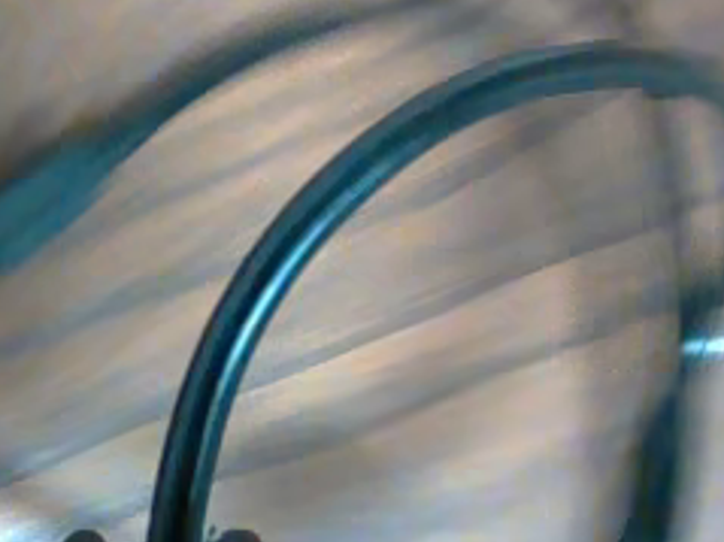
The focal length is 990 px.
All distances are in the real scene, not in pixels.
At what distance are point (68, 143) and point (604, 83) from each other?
102mm

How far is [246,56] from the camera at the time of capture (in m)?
0.162

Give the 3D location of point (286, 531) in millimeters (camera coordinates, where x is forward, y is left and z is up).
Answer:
(159, 13, -42)

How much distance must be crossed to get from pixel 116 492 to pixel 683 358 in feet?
0.359

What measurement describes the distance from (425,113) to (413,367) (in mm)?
43

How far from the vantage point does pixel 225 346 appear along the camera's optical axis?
0.104 m

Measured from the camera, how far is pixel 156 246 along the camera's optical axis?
0.501ft

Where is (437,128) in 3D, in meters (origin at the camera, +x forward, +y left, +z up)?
(0.174, -0.012, 0.024)

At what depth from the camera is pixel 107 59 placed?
15.1 centimetres

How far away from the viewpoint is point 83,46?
5.87 inches

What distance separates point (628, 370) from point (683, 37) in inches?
2.59

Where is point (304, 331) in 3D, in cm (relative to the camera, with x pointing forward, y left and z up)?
(16.3, 1.0, -1.0)

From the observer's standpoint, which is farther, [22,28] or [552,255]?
[552,255]

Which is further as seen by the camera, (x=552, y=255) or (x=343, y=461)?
(x=552, y=255)

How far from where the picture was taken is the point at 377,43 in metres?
0.173

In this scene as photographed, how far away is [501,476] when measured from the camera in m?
0.178

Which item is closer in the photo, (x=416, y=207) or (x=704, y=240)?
(x=416, y=207)

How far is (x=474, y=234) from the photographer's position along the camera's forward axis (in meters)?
0.179

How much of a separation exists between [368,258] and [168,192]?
3.6 cm

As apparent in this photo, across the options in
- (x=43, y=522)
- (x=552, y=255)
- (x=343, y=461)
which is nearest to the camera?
(x=43, y=522)

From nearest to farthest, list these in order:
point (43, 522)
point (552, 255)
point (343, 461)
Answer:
point (43, 522)
point (343, 461)
point (552, 255)

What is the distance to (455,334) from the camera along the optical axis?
17.6cm
